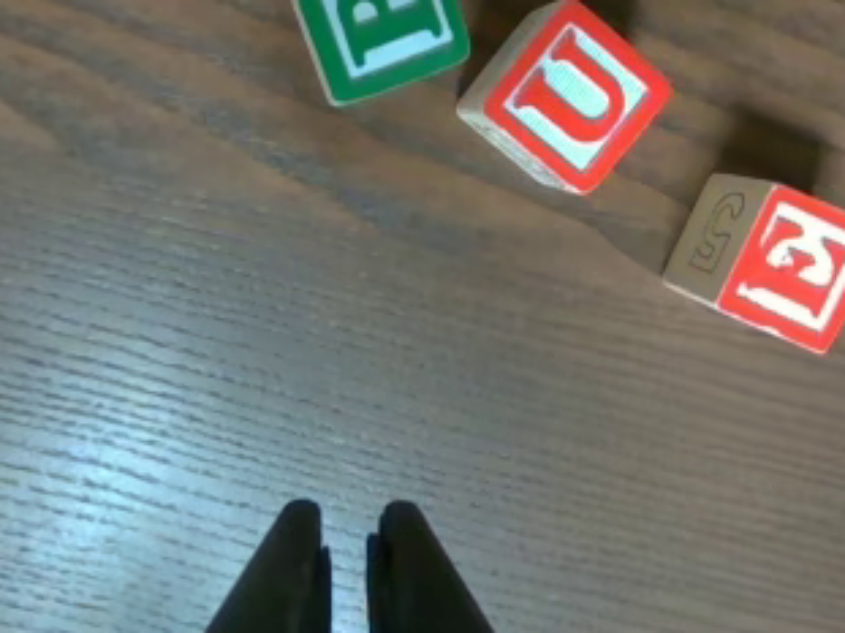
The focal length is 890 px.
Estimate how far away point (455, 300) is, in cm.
21.8
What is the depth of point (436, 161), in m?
0.213
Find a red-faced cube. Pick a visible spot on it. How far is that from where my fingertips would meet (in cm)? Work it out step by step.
Where the fingertips would meet: pixel (334, 553), depth ≈ 9.5 cm
Red-faced cube: pixel (563, 101), depth ≈ 18.2 cm
Ahead = object depth - fingertip depth = 18.2 - 9.5 = 8.7 cm
Right of the fingertips ≈ 4.6 cm
Down from the fingertips ≈ -6.2 cm
Distance = √(ahead² + right² + down²) = √(8.7² + 4.6² + (-6.2)²) = 11.6 cm
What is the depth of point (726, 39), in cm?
21.2
